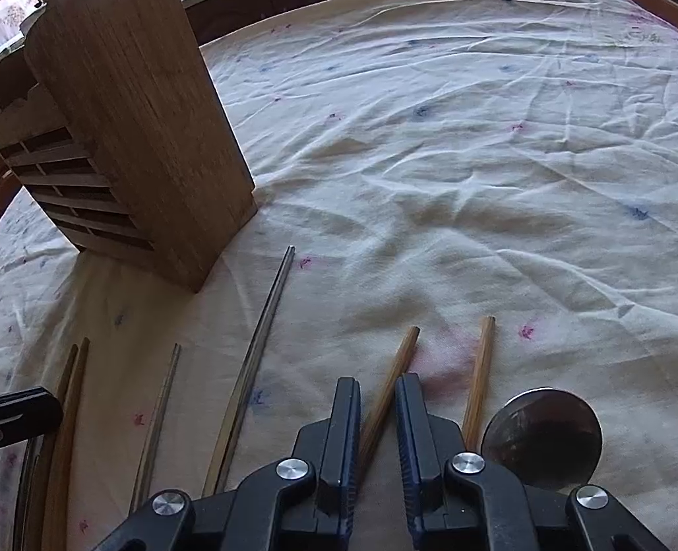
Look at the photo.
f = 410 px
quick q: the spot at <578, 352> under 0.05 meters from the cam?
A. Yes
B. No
B. No

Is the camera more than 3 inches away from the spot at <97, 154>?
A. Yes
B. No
A. Yes

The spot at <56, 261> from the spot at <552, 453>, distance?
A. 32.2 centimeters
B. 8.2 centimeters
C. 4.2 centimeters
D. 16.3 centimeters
A. 32.2 centimeters

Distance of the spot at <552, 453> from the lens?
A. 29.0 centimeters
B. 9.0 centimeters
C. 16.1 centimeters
B. 9.0 centimeters

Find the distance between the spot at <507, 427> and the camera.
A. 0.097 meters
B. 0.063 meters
A. 0.097 meters

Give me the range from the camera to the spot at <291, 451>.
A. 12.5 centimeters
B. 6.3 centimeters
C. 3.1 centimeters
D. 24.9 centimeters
A. 12.5 centimeters

